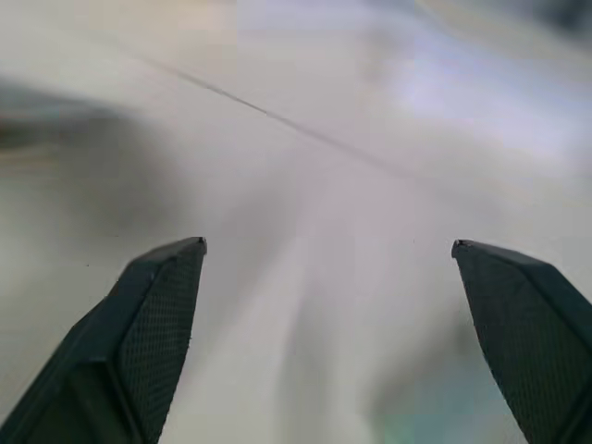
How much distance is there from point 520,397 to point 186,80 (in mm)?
280

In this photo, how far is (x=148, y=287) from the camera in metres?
0.066

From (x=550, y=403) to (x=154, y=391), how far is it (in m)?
0.070

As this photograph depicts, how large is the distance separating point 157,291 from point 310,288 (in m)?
0.121

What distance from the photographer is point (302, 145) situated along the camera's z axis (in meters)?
0.255

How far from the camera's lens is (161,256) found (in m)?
0.076

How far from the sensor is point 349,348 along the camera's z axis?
167 millimetres

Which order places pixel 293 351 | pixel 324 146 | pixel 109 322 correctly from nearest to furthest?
pixel 109 322
pixel 293 351
pixel 324 146

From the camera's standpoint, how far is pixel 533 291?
0.223ft

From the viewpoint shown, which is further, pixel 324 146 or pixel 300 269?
pixel 324 146

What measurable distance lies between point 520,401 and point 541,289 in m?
0.024

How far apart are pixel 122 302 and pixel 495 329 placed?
0.253 ft

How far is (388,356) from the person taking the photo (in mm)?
166

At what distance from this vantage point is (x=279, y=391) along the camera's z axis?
149 mm

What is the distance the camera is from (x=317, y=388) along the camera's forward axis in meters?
0.153

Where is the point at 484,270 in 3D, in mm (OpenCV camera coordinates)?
(46, 12, 86)

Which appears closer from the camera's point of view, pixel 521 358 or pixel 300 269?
pixel 521 358

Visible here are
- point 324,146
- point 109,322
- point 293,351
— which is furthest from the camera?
point 324,146

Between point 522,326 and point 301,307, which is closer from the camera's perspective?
point 522,326

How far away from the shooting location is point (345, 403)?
5.95 inches

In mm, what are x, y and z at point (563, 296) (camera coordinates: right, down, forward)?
(49, 13, 65)

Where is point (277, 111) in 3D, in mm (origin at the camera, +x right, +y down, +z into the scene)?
(-11, -82, 274)

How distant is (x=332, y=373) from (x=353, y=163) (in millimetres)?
144
